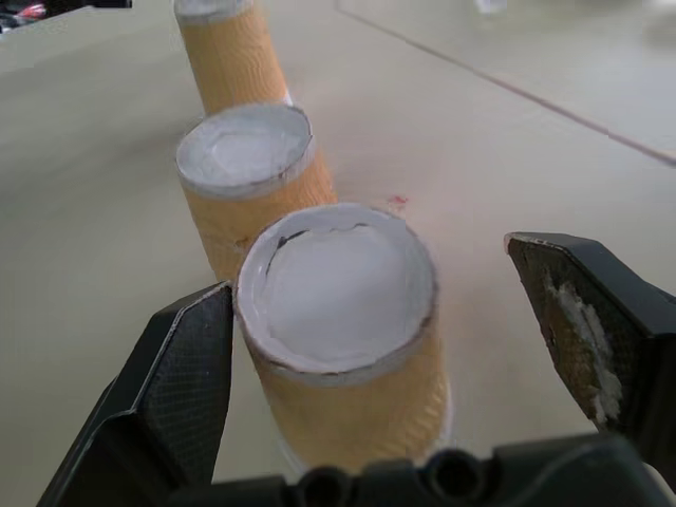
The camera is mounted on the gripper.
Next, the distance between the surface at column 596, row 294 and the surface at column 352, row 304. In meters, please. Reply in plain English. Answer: In the real scene, the surface at column 596, row 294 and the surface at column 352, row 304 are separated by 0.047 m, point to point.
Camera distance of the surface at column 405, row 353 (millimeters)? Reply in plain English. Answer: Seen from the camera, the surface at column 405, row 353 lies at a depth of 88 mm.
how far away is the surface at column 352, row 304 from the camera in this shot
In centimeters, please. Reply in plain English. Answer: The surface at column 352, row 304 is at a depth of 9.3 cm.
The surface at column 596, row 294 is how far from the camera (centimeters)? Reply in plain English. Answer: From the lens, the surface at column 596, row 294 is about 6.6 cm away.
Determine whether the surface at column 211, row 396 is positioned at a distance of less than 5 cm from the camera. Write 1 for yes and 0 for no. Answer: 0
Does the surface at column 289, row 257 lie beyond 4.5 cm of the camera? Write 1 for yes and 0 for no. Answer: 1
